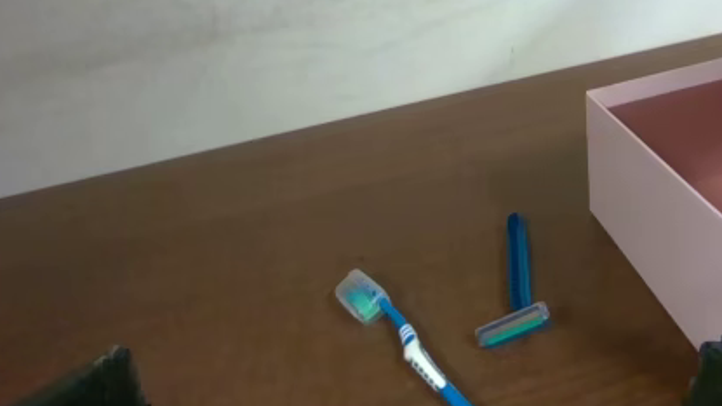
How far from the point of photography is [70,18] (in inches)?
22.67

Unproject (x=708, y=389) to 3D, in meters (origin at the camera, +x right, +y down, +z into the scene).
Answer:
(0.055, 0.030, 0.085)

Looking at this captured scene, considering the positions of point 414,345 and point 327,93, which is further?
point 327,93

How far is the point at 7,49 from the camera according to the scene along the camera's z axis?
59.1 centimetres

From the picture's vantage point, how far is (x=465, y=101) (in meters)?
0.593

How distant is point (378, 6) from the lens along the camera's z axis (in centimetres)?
56.8

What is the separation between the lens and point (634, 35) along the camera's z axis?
58.4 cm

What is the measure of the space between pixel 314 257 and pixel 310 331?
7.7 cm

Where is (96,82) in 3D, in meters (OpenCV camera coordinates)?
(-0.272, -0.125, 0.610)

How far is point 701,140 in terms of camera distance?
0.359 metres

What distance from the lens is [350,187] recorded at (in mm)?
503

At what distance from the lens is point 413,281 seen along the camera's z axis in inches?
14.84

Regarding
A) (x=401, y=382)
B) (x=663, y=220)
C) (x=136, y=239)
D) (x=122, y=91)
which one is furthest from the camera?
(x=122, y=91)

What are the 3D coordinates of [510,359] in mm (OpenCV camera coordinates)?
(81, 85, 303)

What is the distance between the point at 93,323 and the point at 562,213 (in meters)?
0.347

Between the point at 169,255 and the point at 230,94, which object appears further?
the point at 230,94

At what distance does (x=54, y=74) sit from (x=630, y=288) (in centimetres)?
57.9

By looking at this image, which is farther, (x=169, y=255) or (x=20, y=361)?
(x=169, y=255)

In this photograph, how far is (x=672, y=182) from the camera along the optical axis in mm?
264

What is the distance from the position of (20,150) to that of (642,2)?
2.270 ft

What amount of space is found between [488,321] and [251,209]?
0.258 metres

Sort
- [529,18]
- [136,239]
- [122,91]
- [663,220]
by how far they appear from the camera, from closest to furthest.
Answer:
1. [663,220]
2. [136,239]
3. [529,18]
4. [122,91]

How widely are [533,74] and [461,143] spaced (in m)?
0.160
